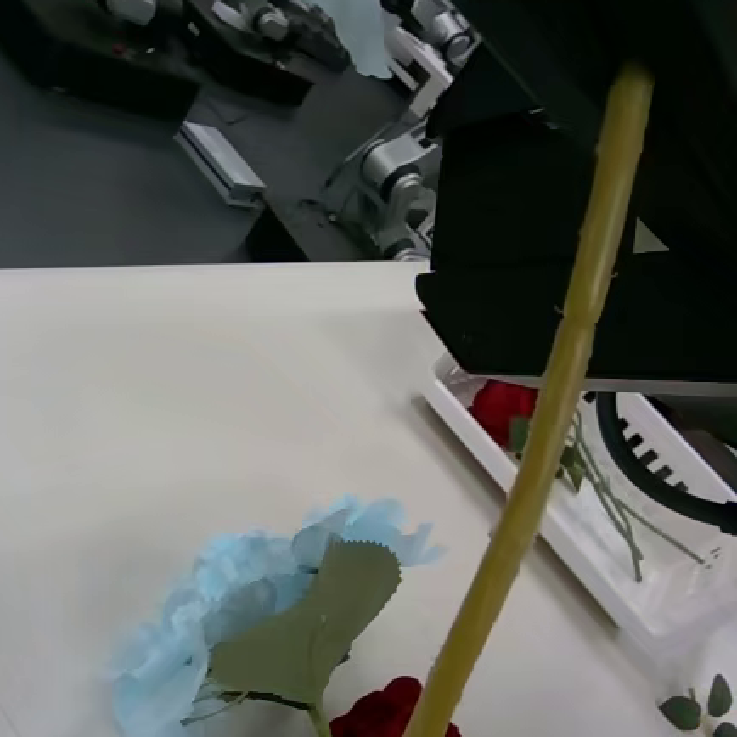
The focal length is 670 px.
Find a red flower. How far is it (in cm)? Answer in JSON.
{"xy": [495, 406], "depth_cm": 69.4}
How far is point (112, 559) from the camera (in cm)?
36.7
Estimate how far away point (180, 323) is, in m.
0.546
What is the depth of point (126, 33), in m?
2.502
